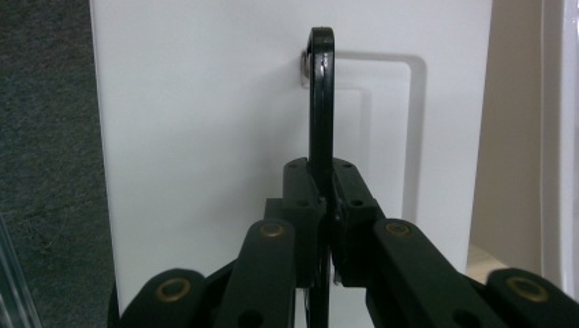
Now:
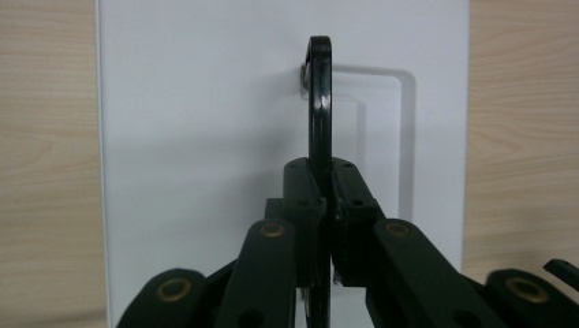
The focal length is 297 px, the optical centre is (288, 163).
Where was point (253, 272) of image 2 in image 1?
on the gripper
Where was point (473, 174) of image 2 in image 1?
out of view
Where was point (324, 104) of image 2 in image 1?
moved
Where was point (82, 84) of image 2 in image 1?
hidden
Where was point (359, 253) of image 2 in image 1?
on the gripper
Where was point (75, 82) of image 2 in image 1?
hidden
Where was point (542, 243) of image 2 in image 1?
out of view
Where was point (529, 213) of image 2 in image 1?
out of view
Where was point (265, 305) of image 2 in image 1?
on the gripper
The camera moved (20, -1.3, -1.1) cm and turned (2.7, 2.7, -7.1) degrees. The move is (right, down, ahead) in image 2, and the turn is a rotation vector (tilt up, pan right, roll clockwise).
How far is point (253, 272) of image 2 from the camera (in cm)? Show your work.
Match in image 1: it moves with the camera, so can't triangulate
Estimated depth: about 5.9 cm
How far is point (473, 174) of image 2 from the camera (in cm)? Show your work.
Match in image 1: out of view, so can't triangulate
Estimated depth: about 34.2 cm
